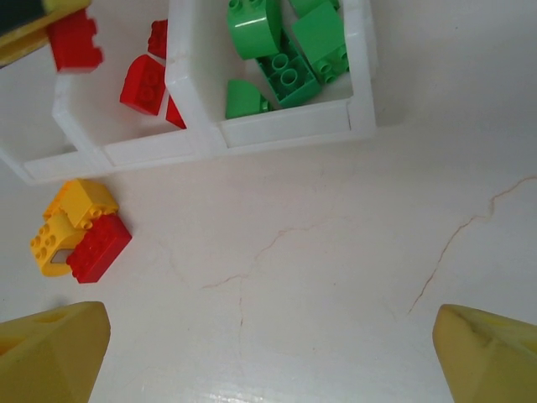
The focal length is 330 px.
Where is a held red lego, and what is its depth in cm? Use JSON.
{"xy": [74, 40], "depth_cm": 20.1}
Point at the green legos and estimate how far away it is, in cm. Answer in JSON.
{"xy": [284, 52], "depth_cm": 25.7}
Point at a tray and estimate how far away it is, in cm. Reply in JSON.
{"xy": [285, 128], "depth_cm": 22.3}
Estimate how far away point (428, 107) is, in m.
0.224
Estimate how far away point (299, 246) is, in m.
0.246
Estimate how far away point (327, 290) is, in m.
0.233
